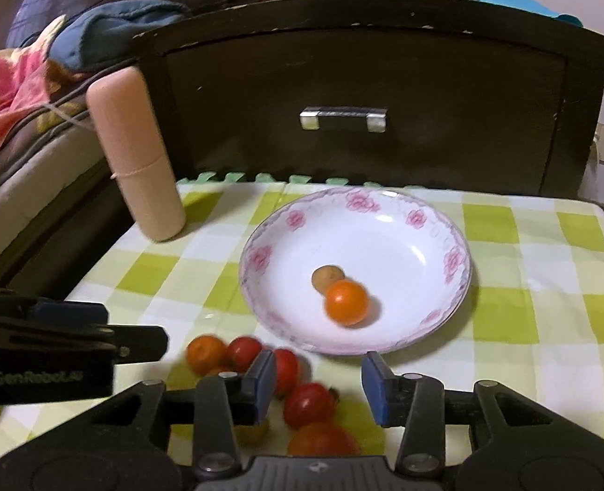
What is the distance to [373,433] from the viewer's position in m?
0.192

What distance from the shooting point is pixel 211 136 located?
0.430 metres

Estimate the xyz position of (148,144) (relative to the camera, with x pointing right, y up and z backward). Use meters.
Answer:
(-0.146, 0.098, -0.299)

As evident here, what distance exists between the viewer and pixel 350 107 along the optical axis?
1.140ft

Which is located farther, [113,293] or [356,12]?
[113,293]

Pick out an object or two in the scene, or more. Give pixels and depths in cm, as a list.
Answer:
- dark cabinet (362, 94): 33.5 cm

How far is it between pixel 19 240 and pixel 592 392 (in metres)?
0.538

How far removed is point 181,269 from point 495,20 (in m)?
0.386

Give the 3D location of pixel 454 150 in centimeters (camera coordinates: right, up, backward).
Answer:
(15.9, 10.4, -33.6)

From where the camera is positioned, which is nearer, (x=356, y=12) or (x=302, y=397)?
(x=302, y=397)

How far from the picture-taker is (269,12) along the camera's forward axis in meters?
0.302

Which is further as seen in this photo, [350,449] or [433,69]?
[433,69]

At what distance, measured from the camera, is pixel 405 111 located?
1.084 ft

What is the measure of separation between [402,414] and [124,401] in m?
0.078

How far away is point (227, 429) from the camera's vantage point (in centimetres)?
6.6

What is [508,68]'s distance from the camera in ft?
0.847

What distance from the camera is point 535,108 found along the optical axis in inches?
10.61

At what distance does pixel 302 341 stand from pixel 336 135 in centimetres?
24.5
